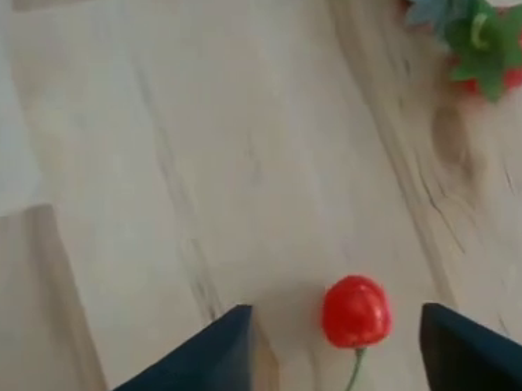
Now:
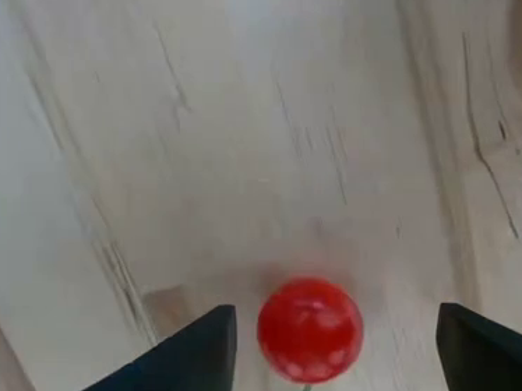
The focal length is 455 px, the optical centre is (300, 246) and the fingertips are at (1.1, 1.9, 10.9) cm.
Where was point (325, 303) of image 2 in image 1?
[369, 286]
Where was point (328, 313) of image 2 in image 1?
[371, 295]
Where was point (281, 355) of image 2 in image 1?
[341, 329]
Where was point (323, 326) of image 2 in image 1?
[369, 300]
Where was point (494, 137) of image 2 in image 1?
[438, 194]
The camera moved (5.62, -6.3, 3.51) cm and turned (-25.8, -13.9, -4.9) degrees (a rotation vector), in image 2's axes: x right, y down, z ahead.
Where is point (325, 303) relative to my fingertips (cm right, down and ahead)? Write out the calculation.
In image 1: (369, 286)
Lens distortion: small
With the camera's turn undone = (369, 286) rotated by (25.8, 13.9, 4.9) degrees = (505, 80)
Parallax in y = 80 - 303 = -223 px
Pixels from centre = 80 - 246 = -166 px
Depth = (focal length * move down - pixels from centre * move ahead) / parallax = (455 * (-6.3) - (-166) * 3.51) / (-223) = (-2866.5 - (-582.66)) / (-223) = -2283.84 / (-223) = 10.2 cm
Right of the camera = (x - centre x) * depth / focal length = (325 - 300) * 10.2 / 455 = 0.6 cm
Down from the camera = (y - centre y) * depth / focal length = (303 - 246) * 10.2 / 455 = 1.3 cm
Offset = (right, down, depth) - fingertips = (0.6, 1.3, 10.2) - (1.1, 1.9, 10.9) = (-0.5, -0.6, -0.7) cm
If I closed now, would that point be between the fingertips? yes
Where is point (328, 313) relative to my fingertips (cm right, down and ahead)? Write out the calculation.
In image 1: (371, 295)
Lens distortion: small
With the camera's turn undone = (371, 295) rotated by (25.8, 13.9, 4.9) degrees = (505, 91)
Parallax in y = 91 - 313 = -222 px
Pixels from centre = 91 - 246 = -155 px
Depth = (focal length * move down - pixels from centre * move ahead) / parallax = (455 * (-6.3) - (-155) * 3.51) / (-222) = (-2866.5 - (-544.05)) / (-222) = -2322.45 / (-222) = 10.5 cm
Right of the camera = (x - centre x) * depth / focal length = (328 - 300) * 10.5 / 455 = 0.6 cm
Down from the camera = (y - centre y) * depth / focal length = (313 - 246) * 10.5 / 455 = 1.5 cm
Offset = (right, down, depth) - fingertips = (0.6, 1.5, 10.5) - (1.1, 1.9, 10.9) = (-0.5, -0.4, -0.4) cm
If I closed now, would that point be between the fingertips? yes
